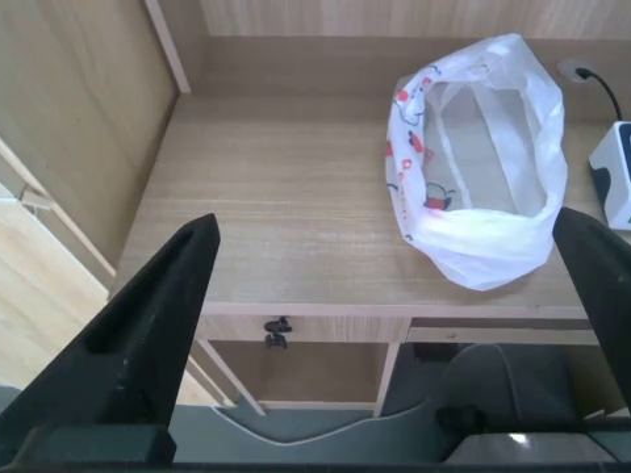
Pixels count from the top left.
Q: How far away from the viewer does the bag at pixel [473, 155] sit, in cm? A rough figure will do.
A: 53 cm
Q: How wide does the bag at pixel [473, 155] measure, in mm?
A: 190 mm
